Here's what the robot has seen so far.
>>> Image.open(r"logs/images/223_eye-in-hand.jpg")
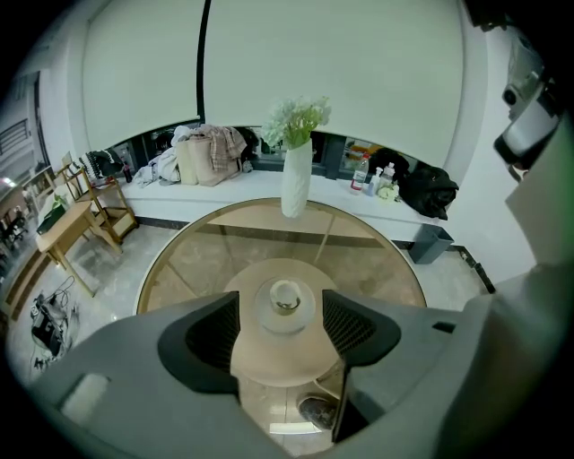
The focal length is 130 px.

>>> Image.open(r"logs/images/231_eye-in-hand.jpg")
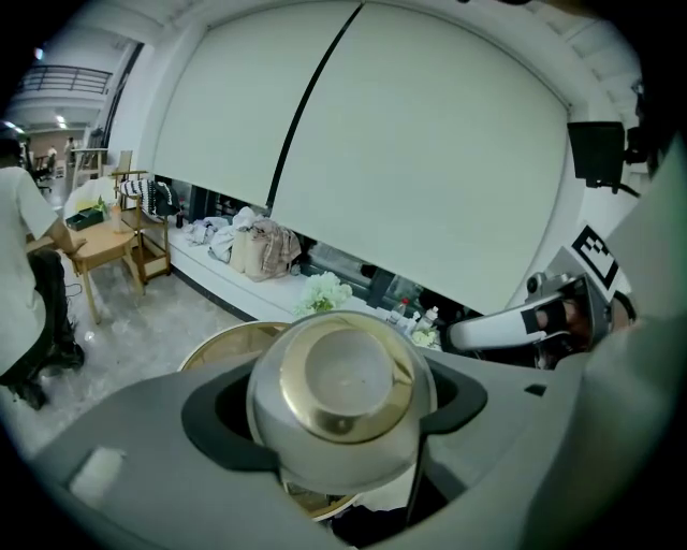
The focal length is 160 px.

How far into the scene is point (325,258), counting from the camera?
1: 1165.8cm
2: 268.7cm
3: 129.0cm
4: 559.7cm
3: 129.0cm
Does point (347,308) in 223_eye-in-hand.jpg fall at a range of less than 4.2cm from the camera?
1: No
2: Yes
1: No
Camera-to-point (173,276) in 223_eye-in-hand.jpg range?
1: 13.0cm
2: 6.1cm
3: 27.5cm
3: 27.5cm
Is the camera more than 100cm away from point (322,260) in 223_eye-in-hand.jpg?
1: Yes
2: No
2: No
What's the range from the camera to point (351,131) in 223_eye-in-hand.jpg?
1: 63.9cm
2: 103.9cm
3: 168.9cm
1: 63.9cm
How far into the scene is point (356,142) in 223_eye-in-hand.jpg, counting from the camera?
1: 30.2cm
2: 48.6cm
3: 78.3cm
3: 78.3cm
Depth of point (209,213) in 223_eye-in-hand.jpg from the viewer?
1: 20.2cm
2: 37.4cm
2: 37.4cm
